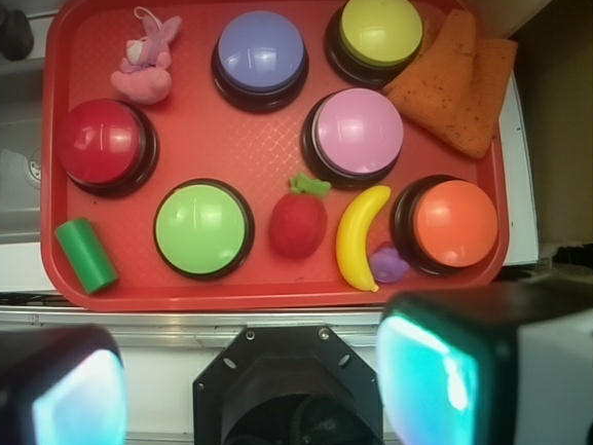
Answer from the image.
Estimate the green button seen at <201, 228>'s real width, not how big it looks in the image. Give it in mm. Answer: About 82 millimetres.
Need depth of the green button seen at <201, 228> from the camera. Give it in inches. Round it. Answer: About 11 inches.
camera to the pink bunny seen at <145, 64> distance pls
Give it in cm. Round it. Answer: About 29 centimetres.
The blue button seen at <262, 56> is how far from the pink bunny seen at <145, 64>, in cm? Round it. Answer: About 10 centimetres.
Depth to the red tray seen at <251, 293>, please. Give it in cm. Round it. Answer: About 29 centimetres.
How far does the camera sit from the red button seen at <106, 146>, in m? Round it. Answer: About 0.28 metres.
